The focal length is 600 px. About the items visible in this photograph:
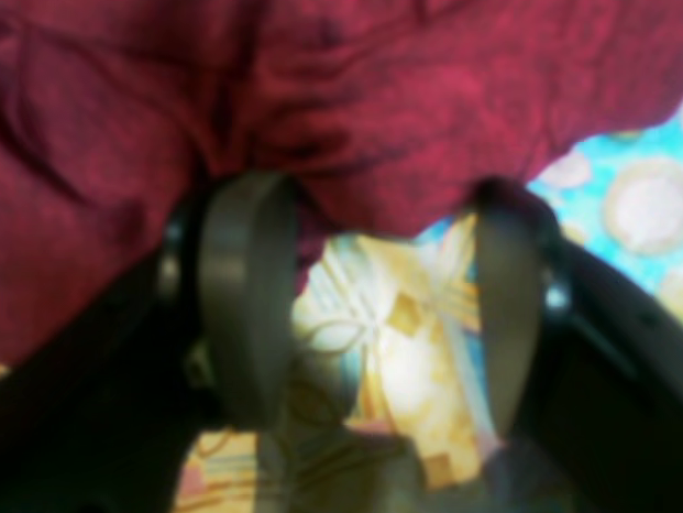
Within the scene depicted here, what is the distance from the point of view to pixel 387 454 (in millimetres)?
122

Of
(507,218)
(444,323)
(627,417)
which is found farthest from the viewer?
(444,323)

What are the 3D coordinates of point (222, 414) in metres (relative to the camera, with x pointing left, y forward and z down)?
(0.018, 0.095, 0.024)

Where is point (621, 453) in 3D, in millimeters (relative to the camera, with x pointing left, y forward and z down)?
(-34, 71, 24)

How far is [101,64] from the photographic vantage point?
0.12 meters

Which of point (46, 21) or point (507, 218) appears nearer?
point (507, 218)

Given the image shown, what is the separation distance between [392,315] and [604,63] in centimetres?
5.9

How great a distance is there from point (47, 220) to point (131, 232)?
1.6 centimetres

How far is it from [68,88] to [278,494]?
9.3cm

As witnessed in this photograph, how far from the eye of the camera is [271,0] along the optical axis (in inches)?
4.26

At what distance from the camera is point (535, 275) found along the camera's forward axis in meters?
0.08

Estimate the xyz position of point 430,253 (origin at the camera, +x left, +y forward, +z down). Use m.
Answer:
(-0.017, 0.116, -0.001)

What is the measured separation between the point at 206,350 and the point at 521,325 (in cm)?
4.5

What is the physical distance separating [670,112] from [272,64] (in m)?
0.07

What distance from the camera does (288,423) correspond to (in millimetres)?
128

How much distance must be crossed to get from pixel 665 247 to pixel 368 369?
0.06 m

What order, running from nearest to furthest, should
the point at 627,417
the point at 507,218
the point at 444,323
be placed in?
the point at 627,417, the point at 507,218, the point at 444,323

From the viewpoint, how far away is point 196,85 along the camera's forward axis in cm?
11.6

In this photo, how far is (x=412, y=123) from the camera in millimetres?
102

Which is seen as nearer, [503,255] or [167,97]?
[503,255]

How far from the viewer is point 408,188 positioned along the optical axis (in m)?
0.10

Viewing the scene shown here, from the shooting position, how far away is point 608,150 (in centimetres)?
10.3

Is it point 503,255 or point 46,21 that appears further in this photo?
point 46,21
